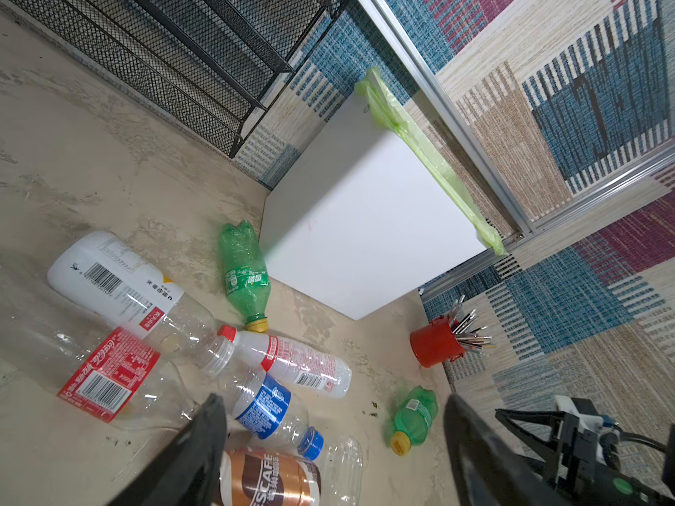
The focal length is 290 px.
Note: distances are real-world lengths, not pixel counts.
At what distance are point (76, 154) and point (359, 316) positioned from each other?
522 mm

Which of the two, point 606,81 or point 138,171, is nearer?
point 138,171

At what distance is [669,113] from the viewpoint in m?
0.628

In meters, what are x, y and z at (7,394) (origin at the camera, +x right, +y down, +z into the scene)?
(-0.266, 0.107, 0.229)

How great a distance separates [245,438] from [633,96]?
3.032 feet

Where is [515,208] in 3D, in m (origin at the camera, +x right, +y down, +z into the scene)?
(0.473, -0.113, 0.762)

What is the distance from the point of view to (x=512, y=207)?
75.9 cm

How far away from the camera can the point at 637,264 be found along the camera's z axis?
2.178 feet

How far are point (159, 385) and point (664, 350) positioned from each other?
2.897ft

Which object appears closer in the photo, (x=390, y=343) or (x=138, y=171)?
(x=138, y=171)

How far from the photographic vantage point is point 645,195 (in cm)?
70.2

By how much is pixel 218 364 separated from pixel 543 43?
0.720 m

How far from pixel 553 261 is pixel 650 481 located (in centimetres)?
44.6

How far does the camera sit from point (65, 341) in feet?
0.753

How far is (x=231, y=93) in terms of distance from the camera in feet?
1.704

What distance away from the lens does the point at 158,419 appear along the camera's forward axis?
0.853ft

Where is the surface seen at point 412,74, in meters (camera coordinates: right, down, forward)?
(0.132, -0.298, 0.501)

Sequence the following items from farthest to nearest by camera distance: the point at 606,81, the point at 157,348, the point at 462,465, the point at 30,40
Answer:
the point at 606,81
the point at 30,40
the point at 157,348
the point at 462,465

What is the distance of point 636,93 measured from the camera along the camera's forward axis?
0.591 metres

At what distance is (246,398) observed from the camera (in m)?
0.325

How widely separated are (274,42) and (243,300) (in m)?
0.400

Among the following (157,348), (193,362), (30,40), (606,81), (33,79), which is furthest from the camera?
(606,81)

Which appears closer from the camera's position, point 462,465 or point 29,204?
point 462,465
